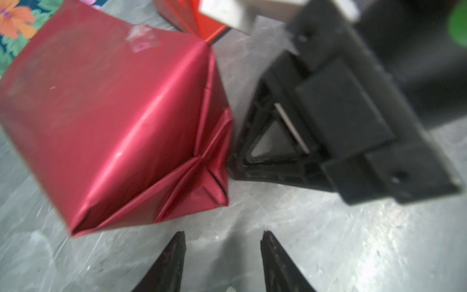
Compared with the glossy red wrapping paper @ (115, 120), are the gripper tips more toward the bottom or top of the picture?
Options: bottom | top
bottom
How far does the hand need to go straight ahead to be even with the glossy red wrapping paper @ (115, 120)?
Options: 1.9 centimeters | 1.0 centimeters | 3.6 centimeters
3.6 centimeters
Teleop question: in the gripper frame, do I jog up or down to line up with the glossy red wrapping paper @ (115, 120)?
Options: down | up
up
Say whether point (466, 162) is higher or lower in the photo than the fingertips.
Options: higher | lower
higher
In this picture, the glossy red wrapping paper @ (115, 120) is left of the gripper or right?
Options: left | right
left
